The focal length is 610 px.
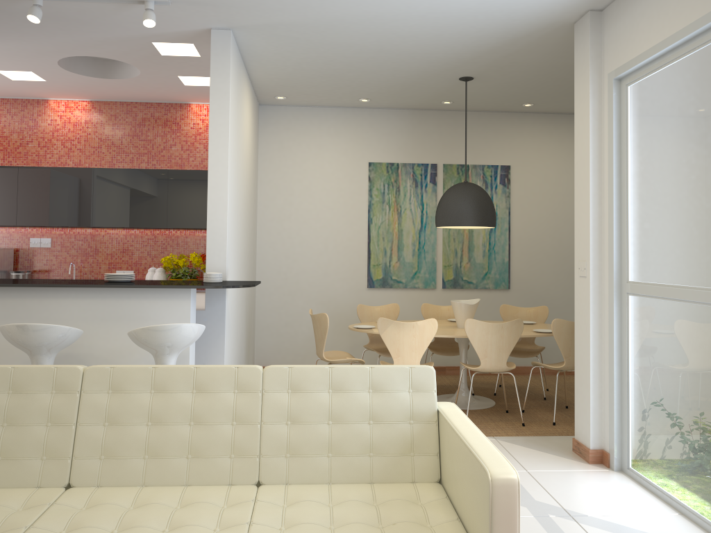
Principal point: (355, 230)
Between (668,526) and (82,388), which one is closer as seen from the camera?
(82,388)

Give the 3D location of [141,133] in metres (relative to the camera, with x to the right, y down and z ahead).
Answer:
(-2.51, -1.13, 7.21)

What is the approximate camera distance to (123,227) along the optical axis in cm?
693

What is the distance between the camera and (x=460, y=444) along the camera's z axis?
2.34 meters

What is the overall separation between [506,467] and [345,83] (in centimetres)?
497

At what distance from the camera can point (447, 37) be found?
4.99 m

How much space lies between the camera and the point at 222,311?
4759mm

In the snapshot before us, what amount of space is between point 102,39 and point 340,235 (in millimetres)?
3368

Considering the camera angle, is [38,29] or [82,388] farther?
[38,29]

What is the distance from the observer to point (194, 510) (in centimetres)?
235

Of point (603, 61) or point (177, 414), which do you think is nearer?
point (177, 414)

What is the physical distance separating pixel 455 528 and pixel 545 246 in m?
5.68

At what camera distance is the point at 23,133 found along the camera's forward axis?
280 inches

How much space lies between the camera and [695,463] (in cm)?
335

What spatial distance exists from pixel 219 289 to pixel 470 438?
2.89m

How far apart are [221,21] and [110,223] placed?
122 inches

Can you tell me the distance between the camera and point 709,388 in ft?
10.6

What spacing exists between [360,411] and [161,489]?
88 cm

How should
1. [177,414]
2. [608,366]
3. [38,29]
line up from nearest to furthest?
[177,414] → [608,366] → [38,29]

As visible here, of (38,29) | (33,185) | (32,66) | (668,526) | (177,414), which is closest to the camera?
(177,414)

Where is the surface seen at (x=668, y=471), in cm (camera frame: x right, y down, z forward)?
(183, 141, 360)

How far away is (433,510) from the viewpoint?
238cm

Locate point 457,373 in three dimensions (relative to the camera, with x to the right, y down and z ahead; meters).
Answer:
(1.22, 1.72, 7.35)
